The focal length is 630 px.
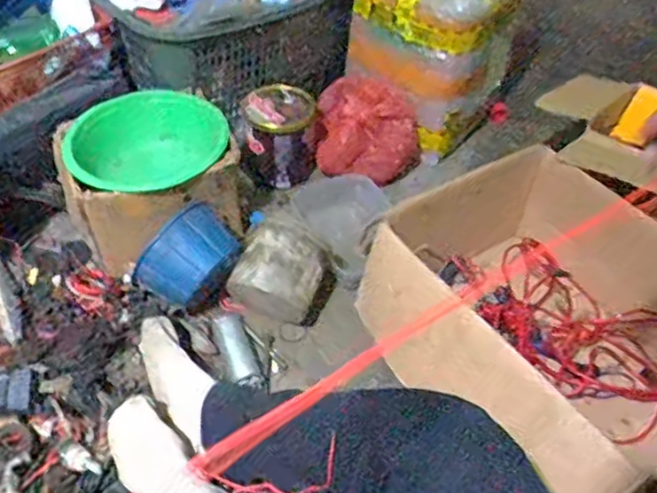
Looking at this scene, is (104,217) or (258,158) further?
(258,158)

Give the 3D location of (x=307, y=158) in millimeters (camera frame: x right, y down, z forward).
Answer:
(-45, -179, 1300)

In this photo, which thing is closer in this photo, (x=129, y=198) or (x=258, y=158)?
(x=129, y=198)

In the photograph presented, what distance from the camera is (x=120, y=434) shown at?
80.7cm

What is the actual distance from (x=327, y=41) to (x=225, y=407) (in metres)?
0.828

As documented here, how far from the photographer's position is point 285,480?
77.4 cm

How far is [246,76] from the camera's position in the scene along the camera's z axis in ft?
4.102

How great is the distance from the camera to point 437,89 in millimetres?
1311

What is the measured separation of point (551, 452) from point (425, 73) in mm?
801

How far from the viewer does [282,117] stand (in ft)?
4.126

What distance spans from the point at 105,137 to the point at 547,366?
0.822 meters

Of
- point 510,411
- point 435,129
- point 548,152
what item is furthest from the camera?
point 435,129

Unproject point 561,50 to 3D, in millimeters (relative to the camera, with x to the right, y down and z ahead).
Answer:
(381, -321, 1088)

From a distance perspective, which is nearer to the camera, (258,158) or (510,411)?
(510,411)

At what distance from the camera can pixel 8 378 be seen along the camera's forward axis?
90.2 centimetres

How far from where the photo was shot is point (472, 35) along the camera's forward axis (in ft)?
3.859

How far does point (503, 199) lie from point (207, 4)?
0.656 meters

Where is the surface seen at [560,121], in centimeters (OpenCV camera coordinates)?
(42.9, -23.1, 122.3)

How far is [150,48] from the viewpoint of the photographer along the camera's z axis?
3.966 feet

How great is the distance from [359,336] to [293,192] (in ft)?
1.352

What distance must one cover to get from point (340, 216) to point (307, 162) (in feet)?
0.475

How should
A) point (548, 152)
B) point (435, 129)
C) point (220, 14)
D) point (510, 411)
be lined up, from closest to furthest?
point (510, 411) → point (548, 152) → point (220, 14) → point (435, 129)

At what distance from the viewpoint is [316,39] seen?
1.365 meters
